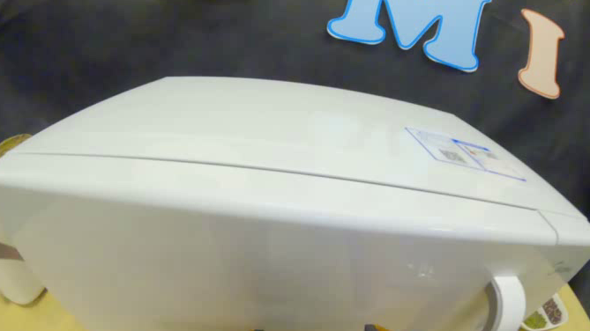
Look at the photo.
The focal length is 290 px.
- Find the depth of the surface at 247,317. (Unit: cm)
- around 13.9cm
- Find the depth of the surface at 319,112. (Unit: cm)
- around 23.1cm
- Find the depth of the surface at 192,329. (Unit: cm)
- around 15.2cm
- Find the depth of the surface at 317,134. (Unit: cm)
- around 17.8cm
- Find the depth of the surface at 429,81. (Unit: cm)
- around 58.7cm
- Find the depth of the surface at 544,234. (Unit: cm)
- around 10.9cm
